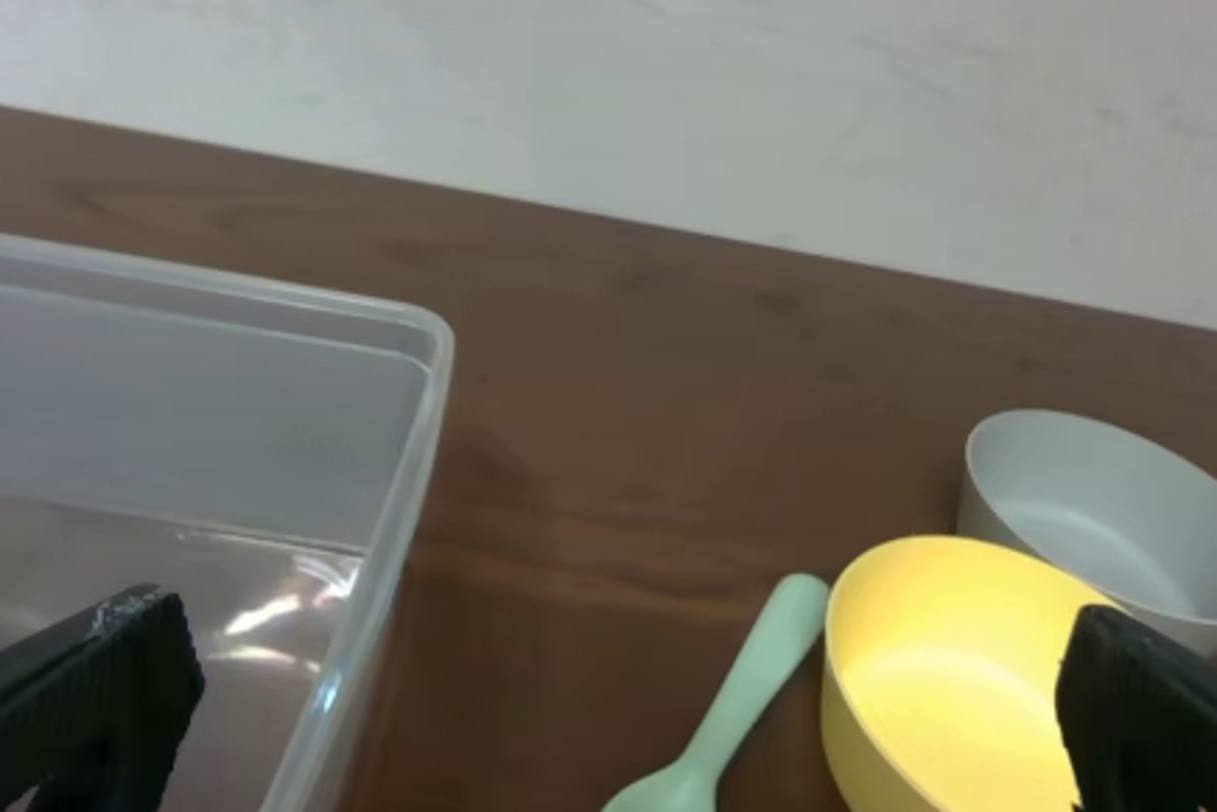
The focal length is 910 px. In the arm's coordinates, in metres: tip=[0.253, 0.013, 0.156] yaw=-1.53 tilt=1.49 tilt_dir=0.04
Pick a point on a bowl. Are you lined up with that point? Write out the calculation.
Bowl: pixel (1084, 497)
Where the gripper would land, going straight down: below the image
Error right in the image ≈ 0.228 m
Error up in the image ≈ 0.256 m
Image right, in the arm's axes = (cos(yaw), sin(yaw)) = (cos(-1.53), sin(-1.53)) = (0.041, -0.999)
Image up, in the arm's axes = (-sin(yaw), cos(yaw)) = (0.999, 0.041)
Move = error right × image right + error up × image up = 0.228 × (0.041, -0.999) + 0.256 × (0.999, 0.041) = (0.265, -0.217) m
New position = tip + move = (0.253, 0.013) + (0.265, -0.217) = (0.518, -0.204) m
Distance to move = √(0.265² + (-0.217)²) = 0.343 m
Lined up (within 0.02 m)? 0.343 ≥ 0.02, so no
